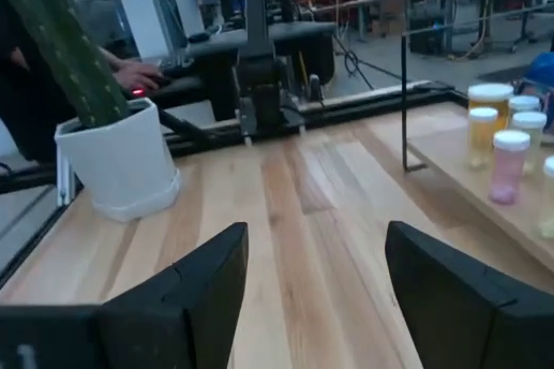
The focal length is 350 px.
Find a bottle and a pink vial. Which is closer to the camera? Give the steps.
Bottle: pixel (482, 116), depth ≈ 34.6 cm
Pink vial: pixel (511, 139), depth ≈ 28.8 cm
Depths: 28.8 < 34.6
Answer: pink vial
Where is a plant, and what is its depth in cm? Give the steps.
Location: (42, 2)
Endpoints: (45, 60), (87, 37)
Size in pixels = √((87 - 45)² + (60 - 37)²) = 48 px
Real size ≈ 5.9 cm
Depth = focal length · real size / size in pixels = 350 · 5.9 / 48 = 43.0 cm
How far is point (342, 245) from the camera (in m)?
0.373
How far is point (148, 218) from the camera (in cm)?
49.2
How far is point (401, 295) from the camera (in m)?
0.094
